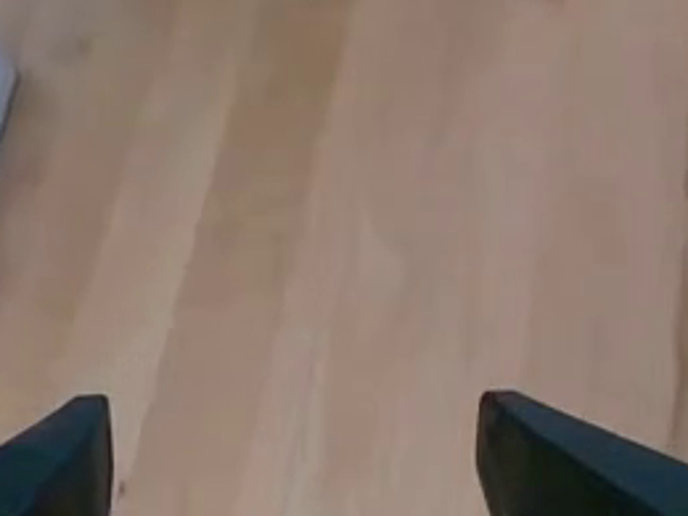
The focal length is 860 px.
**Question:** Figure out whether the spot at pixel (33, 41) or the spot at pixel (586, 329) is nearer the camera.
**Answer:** the spot at pixel (586, 329)

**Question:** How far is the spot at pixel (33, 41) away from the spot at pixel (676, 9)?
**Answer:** roughly 0.316 m

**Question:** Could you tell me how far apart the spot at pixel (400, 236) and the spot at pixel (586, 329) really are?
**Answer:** roughly 0.077 m

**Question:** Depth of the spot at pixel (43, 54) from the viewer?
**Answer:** roughly 0.452 m

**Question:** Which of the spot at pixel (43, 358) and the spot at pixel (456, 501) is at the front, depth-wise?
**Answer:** the spot at pixel (456, 501)

